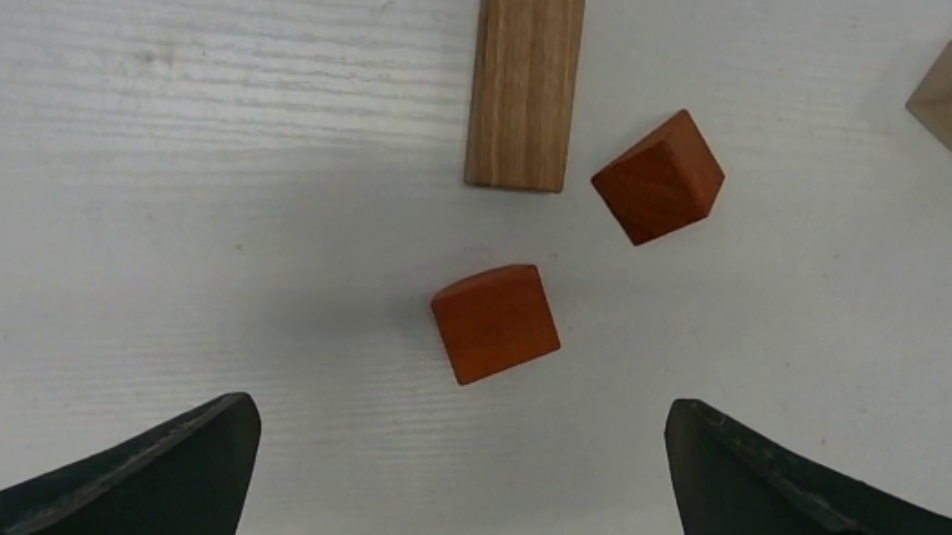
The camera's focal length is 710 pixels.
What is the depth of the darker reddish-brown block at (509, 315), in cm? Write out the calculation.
Real size ≈ 3.5 cm
Edges: (442, 339), (546, 303)
Apparent size = √((546 - 442)² + (339 - 303)²) = 110 px
Depth = focal length · real size / apparent size = 710 · 3.5 / 110 = 22.6 cm
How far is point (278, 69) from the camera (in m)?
0.211
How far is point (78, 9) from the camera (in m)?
0.198
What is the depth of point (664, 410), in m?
0.263
